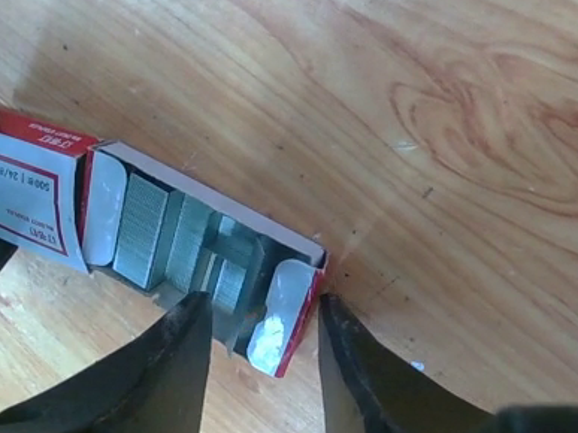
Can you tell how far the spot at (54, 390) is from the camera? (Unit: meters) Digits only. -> 0.085
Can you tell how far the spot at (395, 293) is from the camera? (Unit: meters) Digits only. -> 0.141
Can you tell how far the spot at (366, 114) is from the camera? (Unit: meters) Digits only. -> 0.128
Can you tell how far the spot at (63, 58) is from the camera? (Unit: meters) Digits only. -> 0.161
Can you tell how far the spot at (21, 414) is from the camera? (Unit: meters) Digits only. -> 0.072
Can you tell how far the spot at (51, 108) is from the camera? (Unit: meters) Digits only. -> 0.170
